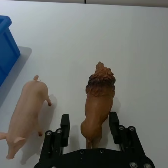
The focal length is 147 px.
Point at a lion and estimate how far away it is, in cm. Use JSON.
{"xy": [97, 104], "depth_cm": 15.8}
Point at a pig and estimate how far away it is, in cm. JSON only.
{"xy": [26, 111], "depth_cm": 16.0}
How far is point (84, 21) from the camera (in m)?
0.357
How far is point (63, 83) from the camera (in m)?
0.240
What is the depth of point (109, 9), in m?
0.384
